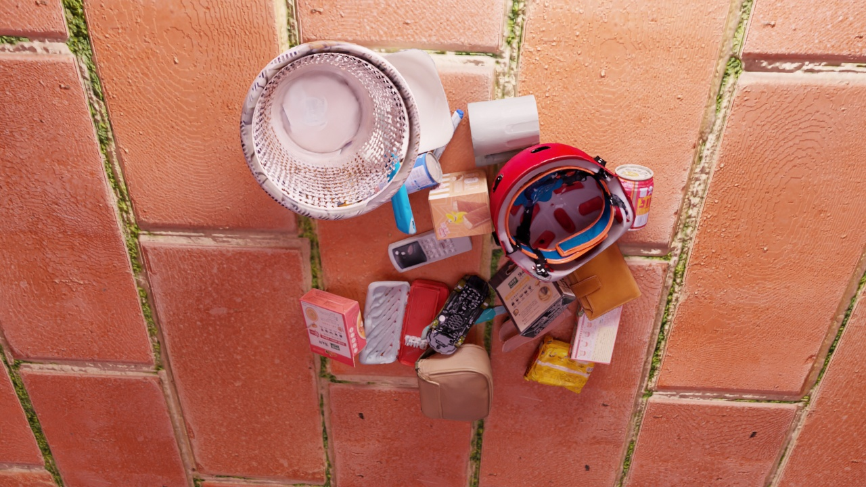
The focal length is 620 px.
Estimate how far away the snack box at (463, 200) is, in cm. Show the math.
Endpoints: (456, 172), (465, 236)
Physical span ≈ 10.8 cm
Span in pixels = √((465 - 456)² + (236 - 172)²) = 65 px
Distance = focal length × physical span / span in pixels = 620 × 10.8 / 65 = 103.0 cm
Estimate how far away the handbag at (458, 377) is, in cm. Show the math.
Endpoints: (464, 344), (464, 421)
Physical span ≈ 15.2 cm
Span in pixels = 421 - 344 = 77 px
Distance = focal length × physical span / span in pixels = 620 × 15.2 / 77 = 122.4 cm
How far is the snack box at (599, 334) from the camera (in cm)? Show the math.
Endpoints: (617, 307), (606, 364)
Physical span ≈ 10.9 cm
Span in pixels = √((617 - 606)² + (364 - 307)²) = 58 px
Distance = focal length × physical span / span in pixels = 620 × 10.9 / 58 = 116.5 cm
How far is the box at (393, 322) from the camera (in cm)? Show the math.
Endpoints: (366, 294), (448, 294)
Physical span ≈ 15.6 cm
Span in pixels = 448 - 366 = 82 px
Distance = focal length × physical span / span in pixels = 620 × 15.6 / 82 = 118.0 cm
